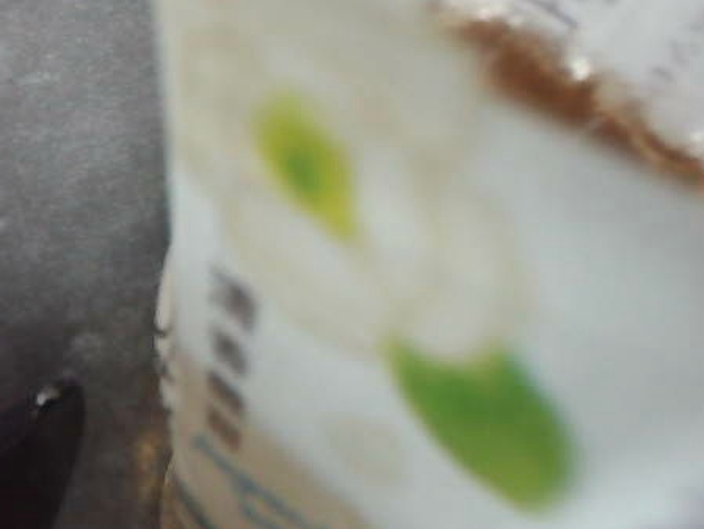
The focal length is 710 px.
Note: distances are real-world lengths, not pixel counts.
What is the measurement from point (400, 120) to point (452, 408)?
39 mm

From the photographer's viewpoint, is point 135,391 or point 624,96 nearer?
point 624,96

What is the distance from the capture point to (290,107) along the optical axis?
9.9cm

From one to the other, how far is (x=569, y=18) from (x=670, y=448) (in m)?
0.059

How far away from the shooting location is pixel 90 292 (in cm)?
19.6

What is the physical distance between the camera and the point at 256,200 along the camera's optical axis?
0.319ft

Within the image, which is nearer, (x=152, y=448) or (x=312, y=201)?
(x=312, y=201)

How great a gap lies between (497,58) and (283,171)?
34mm

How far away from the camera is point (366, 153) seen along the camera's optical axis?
0.309 ft

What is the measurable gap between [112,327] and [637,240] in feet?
0.477

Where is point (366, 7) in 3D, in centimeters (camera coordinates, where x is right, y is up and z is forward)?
(0.2, 3.8, 10.3)

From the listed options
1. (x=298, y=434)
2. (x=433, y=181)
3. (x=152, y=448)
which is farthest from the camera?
(x=152, y=448)

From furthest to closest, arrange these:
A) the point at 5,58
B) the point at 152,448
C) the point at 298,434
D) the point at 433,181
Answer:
the point at 5,58
the point at 152,448
the point at 433,181
the point at 298,434

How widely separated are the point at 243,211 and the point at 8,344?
0.118 m

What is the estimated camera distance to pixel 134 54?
0.240m

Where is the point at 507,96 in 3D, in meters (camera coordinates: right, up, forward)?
(0.021, 0.023, 0.095)

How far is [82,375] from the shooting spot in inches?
7.25

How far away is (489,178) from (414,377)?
0.093 feet

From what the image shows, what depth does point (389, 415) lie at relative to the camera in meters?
0.075

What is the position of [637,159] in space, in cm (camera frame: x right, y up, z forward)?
(3.7, 1.4, 9.2)

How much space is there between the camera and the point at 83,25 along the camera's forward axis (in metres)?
0.243

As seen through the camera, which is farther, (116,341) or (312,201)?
(116,341)

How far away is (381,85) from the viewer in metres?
0.097
